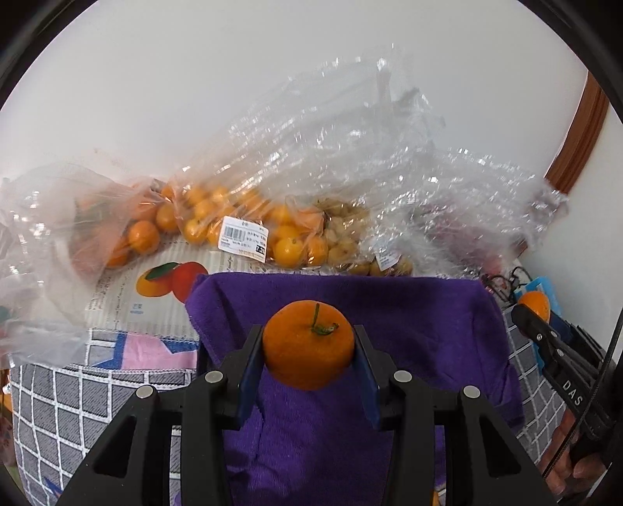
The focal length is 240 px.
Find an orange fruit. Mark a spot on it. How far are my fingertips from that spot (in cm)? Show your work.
Where the fingertips would meet: at (306, 333), depth ≈ 13.1 cm
Orange fruit: at (288, 255), depth ≈ 23.9 cm
Ahead = object depth - fingertip depth = 23.9 - 13.1 = 10.8 cm
Right of the fingertips ≈ -1.8 cm
Down from the fingertips ≈ -5.0 cm
Straight-line distance = √(ahead² + right² + down²) = √(10.8² + (-1.8)² + (-5.0)²) = 12.0 cm
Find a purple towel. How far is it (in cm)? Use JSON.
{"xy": [306, 448], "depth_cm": 15.3}
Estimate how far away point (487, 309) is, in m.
0.24
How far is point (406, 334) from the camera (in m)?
0.23
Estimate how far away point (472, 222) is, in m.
0.21
